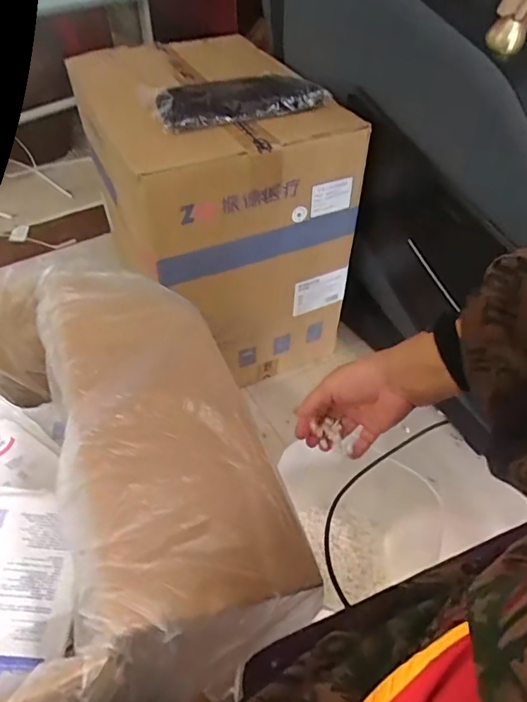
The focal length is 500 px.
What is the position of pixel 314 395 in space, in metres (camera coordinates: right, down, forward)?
(0.053, 0.046, 0.517)

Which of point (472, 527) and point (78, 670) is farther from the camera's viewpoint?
point (472, 527)

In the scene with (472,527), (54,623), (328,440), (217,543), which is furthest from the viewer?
(472,527)

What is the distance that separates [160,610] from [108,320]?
1.025ft

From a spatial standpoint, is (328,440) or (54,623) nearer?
(54,623)

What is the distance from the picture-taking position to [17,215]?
5.979 ft

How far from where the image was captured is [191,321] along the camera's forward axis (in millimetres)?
640

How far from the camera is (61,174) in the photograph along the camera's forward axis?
1.981m

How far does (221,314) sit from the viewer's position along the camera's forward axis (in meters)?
1.012

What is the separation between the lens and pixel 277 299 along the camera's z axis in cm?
106.9

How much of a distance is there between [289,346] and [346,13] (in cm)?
68.0

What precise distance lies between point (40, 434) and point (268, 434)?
579 millimetres

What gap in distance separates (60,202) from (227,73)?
3.249 feet

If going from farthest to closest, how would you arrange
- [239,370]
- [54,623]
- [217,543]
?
[239,370] > [54,623] > [217,543]

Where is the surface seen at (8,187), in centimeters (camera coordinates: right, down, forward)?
(-98.7, -63.4, 192.6)

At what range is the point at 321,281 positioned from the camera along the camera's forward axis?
107.0 cm

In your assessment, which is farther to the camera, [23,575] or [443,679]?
[23,575]

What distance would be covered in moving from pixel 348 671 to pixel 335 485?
566mm

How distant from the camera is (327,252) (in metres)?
1.019

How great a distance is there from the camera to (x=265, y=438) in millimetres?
1108

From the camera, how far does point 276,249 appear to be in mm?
954

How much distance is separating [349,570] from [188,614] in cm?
52.7

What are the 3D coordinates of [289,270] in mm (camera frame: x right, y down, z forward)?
(54, -164, 1017)
